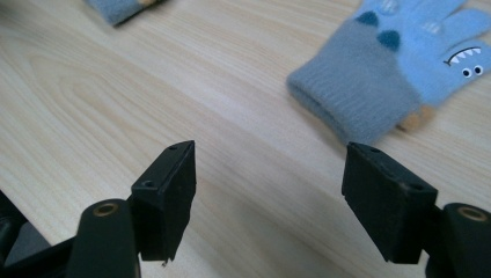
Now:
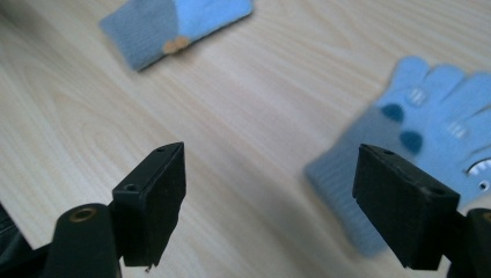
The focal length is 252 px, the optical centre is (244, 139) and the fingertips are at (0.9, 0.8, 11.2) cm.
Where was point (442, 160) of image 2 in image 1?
[422, 54]
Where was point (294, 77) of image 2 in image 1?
[269, 12]
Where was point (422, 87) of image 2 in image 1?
out of view
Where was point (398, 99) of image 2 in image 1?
[371, 9]
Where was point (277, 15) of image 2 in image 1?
out of view
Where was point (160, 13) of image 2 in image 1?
out of view
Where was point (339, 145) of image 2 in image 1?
[320, 54]
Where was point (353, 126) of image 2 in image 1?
[333, 37]
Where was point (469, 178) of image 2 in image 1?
[452, 67]
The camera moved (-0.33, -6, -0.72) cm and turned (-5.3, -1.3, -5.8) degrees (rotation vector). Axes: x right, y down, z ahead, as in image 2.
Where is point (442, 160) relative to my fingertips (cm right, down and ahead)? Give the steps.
Same point in image 1: (422, 54)
Lens distortion: small
Without the rotation = (422, 54) rotated by (5.3, 1.3, 5.8) degrees = (446, 45)
Shift in y = 45 - 160 = -115 px
Pixels from centre = 45 - 139 = -94 px
Depth = (focal length * move down - pixels from centre * move ahead) / shift = (252 * (-6) - (-94) * (-0.72)) / (-115) = (-1512 - 67.68) / (-115) = -1579.68 / (-115) = 13.7 cm
Right of the camera = (x - centre x) * depth / focal length = (442 - 244) * 13.7 / 252 = 10.8 cm
Down from the camera = (y - centre y) * depth / focal length = (160 - 139) * 13.7 / 252 = 1.1 cm
From the fingertips = (right, down, depth) - fingertips = (10.8, 1.1, 13.7) - (0.9, 0.8, 11.2) = (9.9, 0.3, 2.5) cm
Between the fingers? no
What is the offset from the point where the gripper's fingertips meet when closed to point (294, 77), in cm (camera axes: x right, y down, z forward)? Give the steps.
Same point in image 1: (269, 12)
Lens distortion: small
Without the rotation = (269, 12) rotated by (5.3, 1.3, 5.8) degrees = (291, -15)
Shift in y = -15 - 77 = -92 px
Pixels from centre = -15 - 139 = -154 px
Depth = (focal length * move down - pixels from centre * move ahead) / shift = (252 * (-6) - (-154) * (-0.72)) / (-92) = (-1512 - 110.88) / (-92) = -1622.88 / (-92) = 17.6 cm
Right of the camera = (x - centre x) * depth / focal length = (294 - 244) * 17.6 / 252 = 3.5 cm
Down from the camera = (y - centre y) * depth / focal length = (77 - 139) * 17.6 / 252 = -4.3 cm
From the fingertips = (right, down, depth) - fingertips = (3.5, -4.3, 17.6) - (0.9, 0.8, 11.2) = (2.6, -5.1, 6.4) cm
Between the fingers? no
